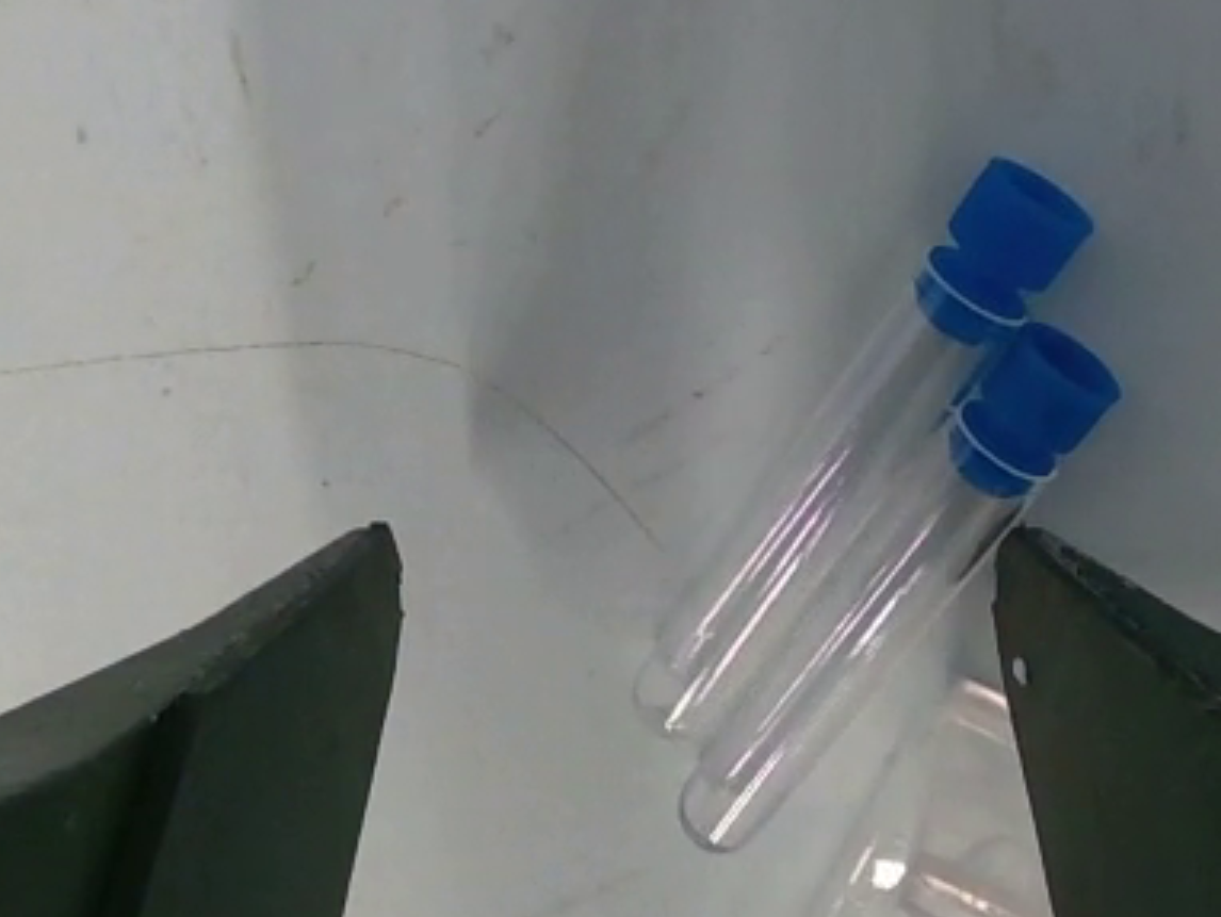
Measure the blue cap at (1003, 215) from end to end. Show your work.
Actual span ≈ 1.3 cm
Opposite edges: (968, 187), (1065, 265)
Span in pixels = sqrt((1065 - 968)^2 + (265 - 187)^2) = 124 px
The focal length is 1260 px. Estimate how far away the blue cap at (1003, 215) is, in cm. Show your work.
Distance from the camera = focal length * actual span / span in pixels = 1260 * 1.3 / 124 = 13.2 cm
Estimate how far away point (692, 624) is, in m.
0.17
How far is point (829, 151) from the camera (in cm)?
13.6
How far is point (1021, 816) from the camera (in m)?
0.16
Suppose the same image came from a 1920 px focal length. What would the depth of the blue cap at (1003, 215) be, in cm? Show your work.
Distance from the camera = focal length * actual span / span in pixels = 1920 * 1.3 / 124 = 20.1 cm
